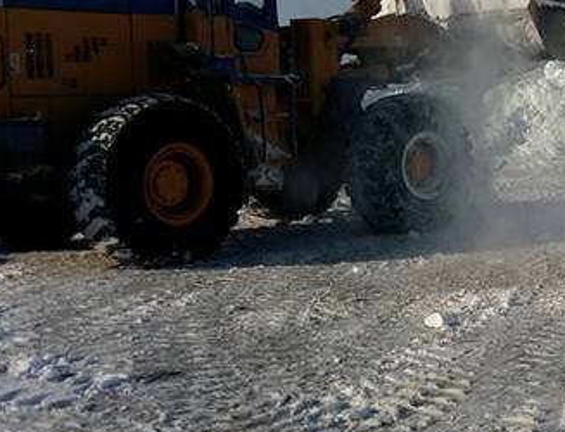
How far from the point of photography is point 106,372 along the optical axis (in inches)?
223

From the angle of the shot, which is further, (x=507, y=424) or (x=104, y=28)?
(x=104, y=28)

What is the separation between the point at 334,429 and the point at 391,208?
17.3ft

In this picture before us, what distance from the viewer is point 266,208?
438 inches

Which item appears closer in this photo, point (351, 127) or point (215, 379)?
point (215, 379)

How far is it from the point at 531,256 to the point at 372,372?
3478 mm

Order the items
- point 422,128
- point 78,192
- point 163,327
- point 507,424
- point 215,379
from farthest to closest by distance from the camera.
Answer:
point 422,128 → point 78,192 → point 163,327 → point 215,379 → point 507,424

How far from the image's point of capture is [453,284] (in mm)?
7717

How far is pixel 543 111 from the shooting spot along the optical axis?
66.8 feet

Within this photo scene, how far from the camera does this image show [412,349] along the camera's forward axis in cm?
597

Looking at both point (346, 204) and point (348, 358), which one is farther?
point (346, 204)

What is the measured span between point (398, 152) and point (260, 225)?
6.06 feet

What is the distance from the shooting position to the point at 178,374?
5.65 m

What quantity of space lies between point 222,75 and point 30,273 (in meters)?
2.29

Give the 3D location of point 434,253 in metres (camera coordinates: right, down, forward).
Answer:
(1.24, 0.30, 9.05)

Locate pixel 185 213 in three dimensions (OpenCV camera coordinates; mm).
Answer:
(-757, -22, 8778)

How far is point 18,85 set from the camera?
28.2 feet

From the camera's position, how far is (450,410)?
489 centimetres

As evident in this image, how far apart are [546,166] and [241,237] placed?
289 inches

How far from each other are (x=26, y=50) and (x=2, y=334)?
2896mm

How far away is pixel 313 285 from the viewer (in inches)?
309

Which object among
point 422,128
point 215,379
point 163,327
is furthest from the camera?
point 422,128

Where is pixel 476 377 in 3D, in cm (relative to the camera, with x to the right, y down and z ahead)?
(94, 78, 539)
